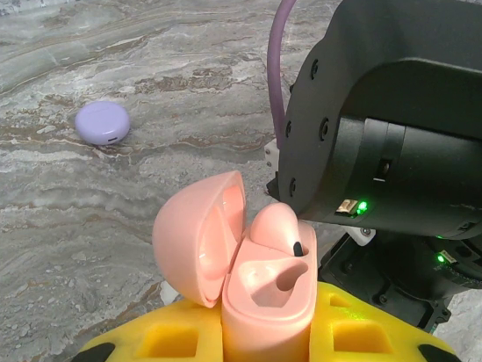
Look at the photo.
how far away is the pink case at (266, 314) from the camera in this shot
67 millimeters.
the lilac case at (103, 123) how wide
49 millimeters.
